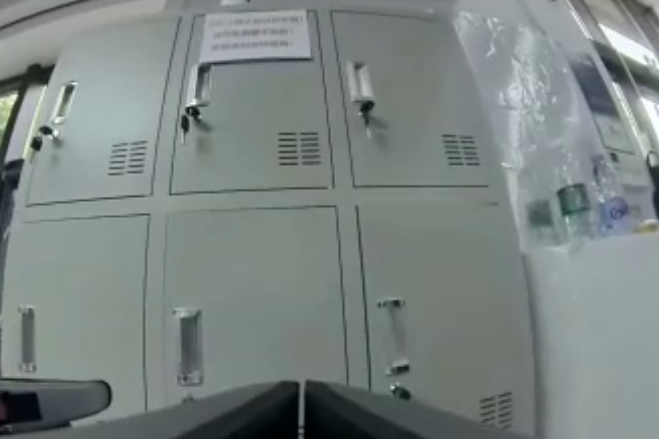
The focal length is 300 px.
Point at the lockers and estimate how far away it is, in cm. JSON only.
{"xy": [256, 244], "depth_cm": 44.2}
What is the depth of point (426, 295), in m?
0.432
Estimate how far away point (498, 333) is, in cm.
41.9
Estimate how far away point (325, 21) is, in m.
0.562
